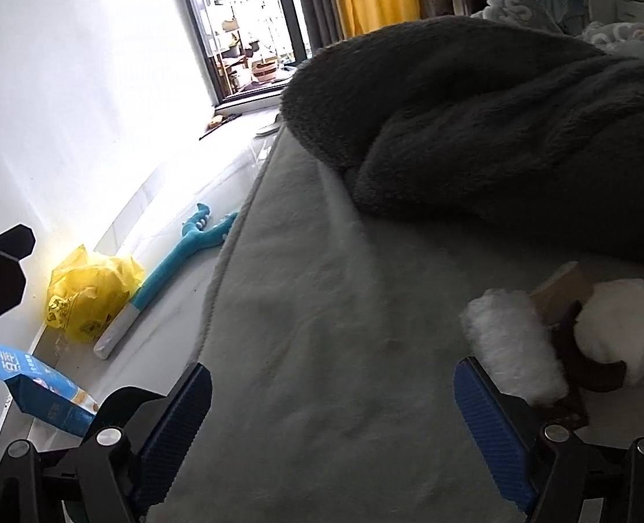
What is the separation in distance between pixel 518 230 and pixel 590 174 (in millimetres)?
65

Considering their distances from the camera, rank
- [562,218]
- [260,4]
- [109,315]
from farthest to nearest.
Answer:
[260,4] → [109,315] → [562,218]

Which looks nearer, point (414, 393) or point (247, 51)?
point (414, 393)

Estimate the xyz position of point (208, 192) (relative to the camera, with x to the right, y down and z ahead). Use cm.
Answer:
(-46.4, -28.2, 137.3)

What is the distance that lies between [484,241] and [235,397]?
208 millimetres

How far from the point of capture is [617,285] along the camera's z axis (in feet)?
0.52

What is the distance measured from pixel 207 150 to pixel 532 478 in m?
1.92

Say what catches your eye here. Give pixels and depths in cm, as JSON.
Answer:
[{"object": "blue packet", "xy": [40, 385], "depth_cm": 51.6}, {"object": "dark fleece blanket", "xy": [563, 120], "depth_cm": 18.5}, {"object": "yellow bag", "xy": [91, 297], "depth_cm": 83.4}]

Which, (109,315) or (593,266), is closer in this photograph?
(593,266)

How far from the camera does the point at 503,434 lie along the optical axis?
73 millimetres

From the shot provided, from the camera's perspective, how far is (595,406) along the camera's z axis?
0.446ft

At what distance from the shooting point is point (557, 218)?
0.19 metres

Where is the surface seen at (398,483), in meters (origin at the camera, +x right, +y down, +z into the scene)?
(0.034, 0.101, 0.135)

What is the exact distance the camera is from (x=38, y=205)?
2.802ft

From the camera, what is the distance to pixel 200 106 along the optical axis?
195.6 centimetres

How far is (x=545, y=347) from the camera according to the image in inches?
5.18

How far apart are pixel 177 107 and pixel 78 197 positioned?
913 mm

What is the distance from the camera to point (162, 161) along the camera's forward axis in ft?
5.11
